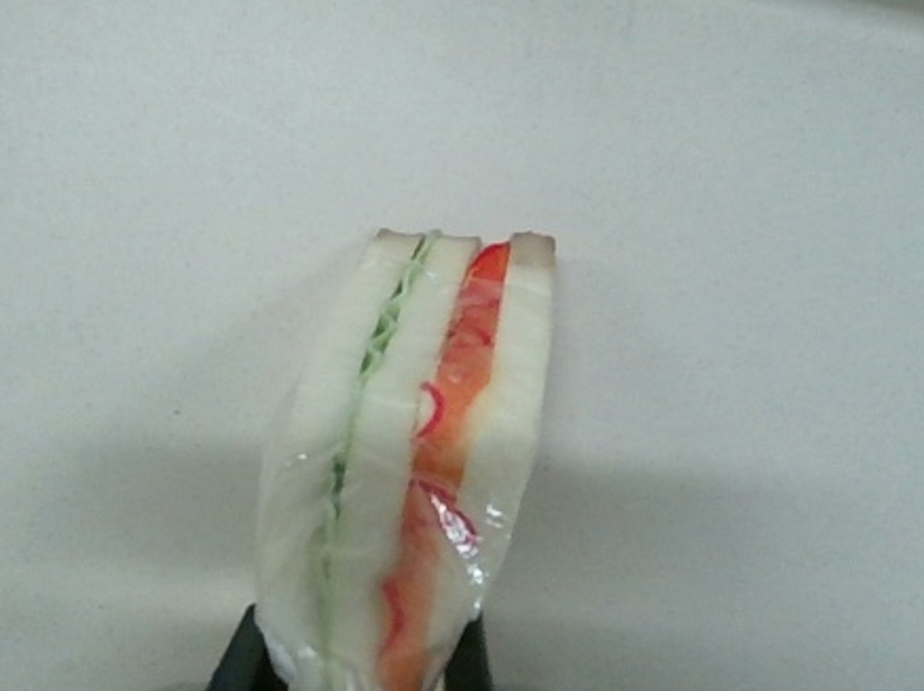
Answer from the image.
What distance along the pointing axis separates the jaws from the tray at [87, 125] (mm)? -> The tray at [87, 125] is 55 mm ahead.
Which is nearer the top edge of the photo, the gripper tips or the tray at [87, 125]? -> The tray at [87, 125] is nearer the top of the photo than the gripper tips.
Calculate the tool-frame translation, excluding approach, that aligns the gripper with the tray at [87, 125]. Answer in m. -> You'd move 0.071 m to the left and 0.108 m up.
